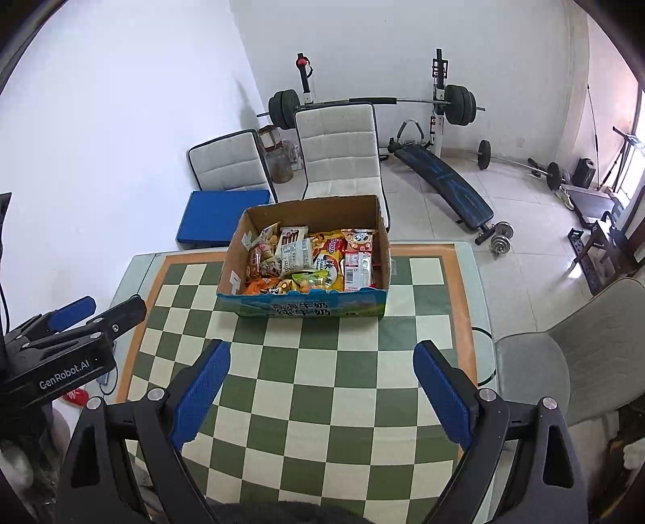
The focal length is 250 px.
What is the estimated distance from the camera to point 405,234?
1720 mm

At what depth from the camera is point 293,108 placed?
1.63 meters

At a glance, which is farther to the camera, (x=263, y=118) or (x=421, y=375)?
(x=263, y=118)

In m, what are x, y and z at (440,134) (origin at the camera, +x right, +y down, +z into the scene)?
(1.094, -1.267, 1.827)

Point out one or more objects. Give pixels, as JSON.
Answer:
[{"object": "grey chair", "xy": [564, 355]}]

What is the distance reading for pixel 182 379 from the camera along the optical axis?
8.2cm

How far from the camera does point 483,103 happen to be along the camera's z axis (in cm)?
162.4

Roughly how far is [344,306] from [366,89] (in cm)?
214.4

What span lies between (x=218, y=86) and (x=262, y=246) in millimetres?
1529

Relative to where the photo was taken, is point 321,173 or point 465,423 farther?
point 321,173

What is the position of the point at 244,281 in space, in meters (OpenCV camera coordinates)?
(-0.205, 0.021, 0.647)

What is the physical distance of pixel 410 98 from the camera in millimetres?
1744

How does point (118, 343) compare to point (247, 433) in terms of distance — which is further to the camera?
point (118, 343)

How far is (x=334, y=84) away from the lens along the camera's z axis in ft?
5.72

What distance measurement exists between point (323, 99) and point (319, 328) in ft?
7.12

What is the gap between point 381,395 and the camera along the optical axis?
0.46 meters

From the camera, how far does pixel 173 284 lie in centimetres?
73.1

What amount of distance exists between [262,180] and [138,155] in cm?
70.0
